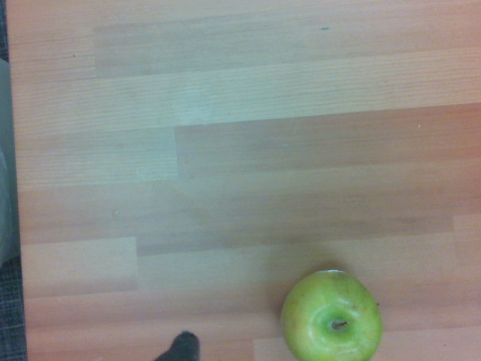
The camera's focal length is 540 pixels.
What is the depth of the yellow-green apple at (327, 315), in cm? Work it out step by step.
Actual size ≈ 6.7 cm
Endpoints: (281, 315), (380, 315)
Size in the image = 380 - 281 = 99 px
Distance from the camera = focal length × actual size / size in the image = 540 × 6.7 / 99 = 36.5 cm
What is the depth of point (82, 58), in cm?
43.4
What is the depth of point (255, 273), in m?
0.421
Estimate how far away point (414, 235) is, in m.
0.417
